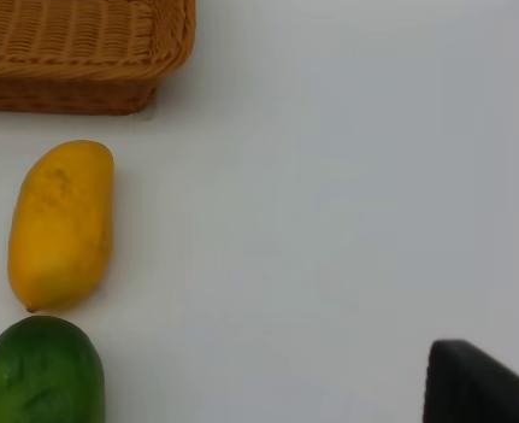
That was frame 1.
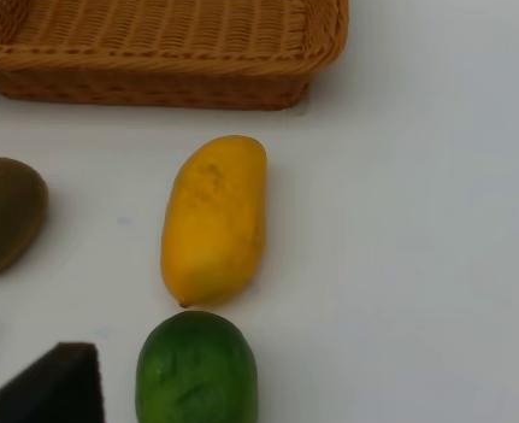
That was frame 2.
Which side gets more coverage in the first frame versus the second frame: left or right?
right

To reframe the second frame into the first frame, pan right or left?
right

